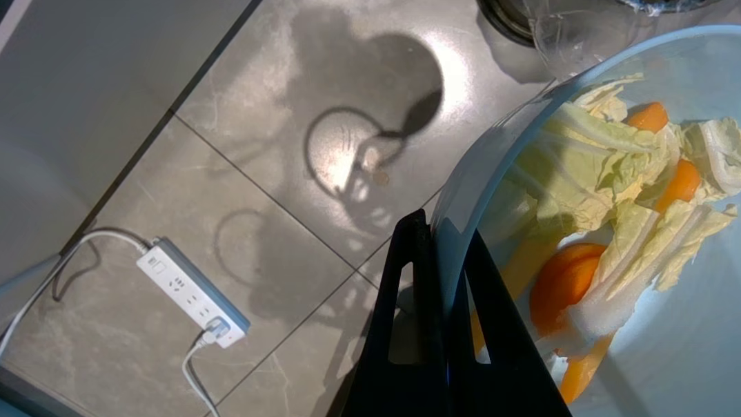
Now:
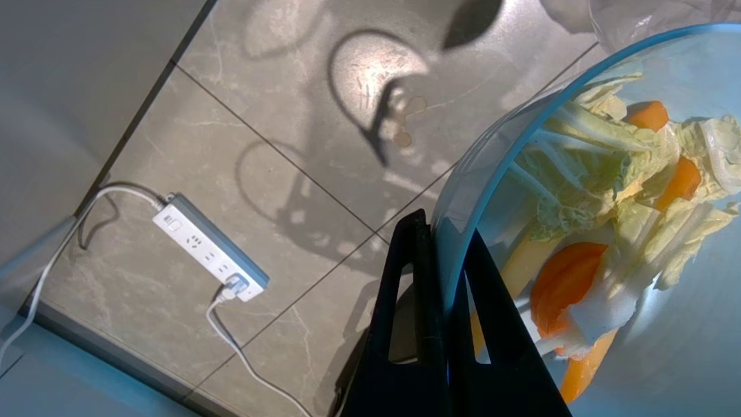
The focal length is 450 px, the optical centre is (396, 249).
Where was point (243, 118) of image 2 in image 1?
[234, 162]
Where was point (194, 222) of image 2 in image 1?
[179, 264]
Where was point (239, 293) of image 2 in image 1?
[219, 337]
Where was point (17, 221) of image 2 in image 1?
[15, 240]
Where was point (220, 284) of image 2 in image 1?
[200, 330]
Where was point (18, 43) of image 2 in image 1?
[80, 38]
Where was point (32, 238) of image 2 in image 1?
[19, 269]
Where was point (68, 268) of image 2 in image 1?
[36, 323]
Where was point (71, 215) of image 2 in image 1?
[54, 254]
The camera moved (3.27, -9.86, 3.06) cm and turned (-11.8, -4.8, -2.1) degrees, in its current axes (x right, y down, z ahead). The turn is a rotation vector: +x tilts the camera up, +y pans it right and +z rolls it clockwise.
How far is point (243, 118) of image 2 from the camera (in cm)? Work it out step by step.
Match in image 1: (234, 162)
Lens distortion: small
With the camera's turn undone = (234, 162) rotated by (11.8, 4.8, 2.1) degrees = (272, 59)
Shift in y = 59 - 118 = -59 px
Pixels from centre = 59 - 249 = -190 px
Depth = (focal length * move down - pixels from centre * move ahead) / shift = (450 * (-9.86) - (-190) * 3.06) / (-59) = (-4437 - (-581.4)) / (-59) = -3855.6 / (-59) = 65.3 cm
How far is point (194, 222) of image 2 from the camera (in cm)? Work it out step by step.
Match in image 1: (179, 264)
Lens distortion: small
With the camera's turn undone = (179, 264) rotated by (11.8, 4.8, 2.1) degrees = (222, 164)
Shift in y = 164 - 222 = -58 px
Pixels from centre = 164 - 249 = -85 px
Depth = (focal length * move down - pixels from centre * move ahead) / shift = (450 * (-9.86) - (-85) * 3.06) / (-58) = (-4437 - (-260.1)) / (-58) = -4176.9 / (-58) = 72.0 cm
